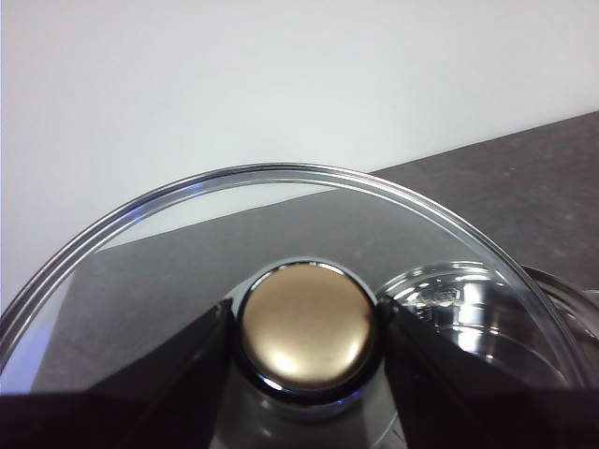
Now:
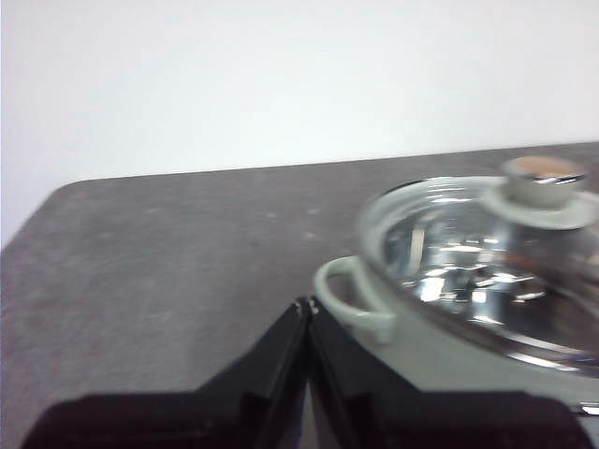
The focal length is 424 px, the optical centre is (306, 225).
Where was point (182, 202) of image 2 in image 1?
[191, 264]
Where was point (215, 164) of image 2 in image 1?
[214, 213]
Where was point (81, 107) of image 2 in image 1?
[83, 191]
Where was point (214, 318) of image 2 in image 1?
hidden
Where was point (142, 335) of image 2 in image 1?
hidden
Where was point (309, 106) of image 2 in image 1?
[290, 148]
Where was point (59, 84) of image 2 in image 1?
[58, 177]
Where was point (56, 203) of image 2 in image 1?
[81, 282]
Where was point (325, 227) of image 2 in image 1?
hidden
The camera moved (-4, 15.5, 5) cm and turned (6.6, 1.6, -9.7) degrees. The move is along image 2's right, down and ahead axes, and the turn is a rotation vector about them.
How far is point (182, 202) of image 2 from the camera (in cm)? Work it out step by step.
In image 1: (191, 264)
Lens distortion: small
With the camera's turn undone = (191, 264) rotated by (-6.6, -1.6, 9.7) degrees = (167, 293)
Parallax in y = 293 - 202 = 91 px
Pixels from centre = 293 - 225 = 68 px
Depth = (focal length * move down - pixels from centre * move ahead) / parallax = (424 * 15.5 - 68 * 5) / 91 = (6572 - 340) / 91 = 6232 / 91 = 68.5 cm
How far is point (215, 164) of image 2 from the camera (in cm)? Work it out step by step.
In image 1: (214, 213)
Lens distortion: small
With the camera's turn undone = (214, 213) rotated by (-6.6, -1.6, 9.7) degrees = (201, 245)
Parallax in y = 245 - 164 = 81 px
Pixels from centre = 245 - 225 = 20 px
Depth = (focal length * move down - pixels from centre * move ahead) / parallax = (424 * 15.5 - 20 * 5) / 81 = (6572 - 100) / 81 = 6472 / 81 = 79.9 cm
